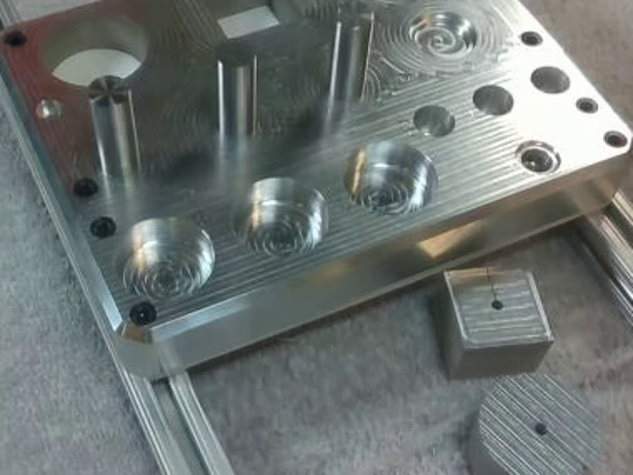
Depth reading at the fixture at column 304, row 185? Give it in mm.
About 415 millimetres
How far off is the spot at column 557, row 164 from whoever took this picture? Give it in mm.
About 432 millimetres
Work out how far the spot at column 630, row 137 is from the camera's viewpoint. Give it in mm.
About 441 millimetres
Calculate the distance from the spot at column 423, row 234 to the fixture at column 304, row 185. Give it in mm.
About 52 millimetres
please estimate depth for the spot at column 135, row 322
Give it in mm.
About 374 millimetres
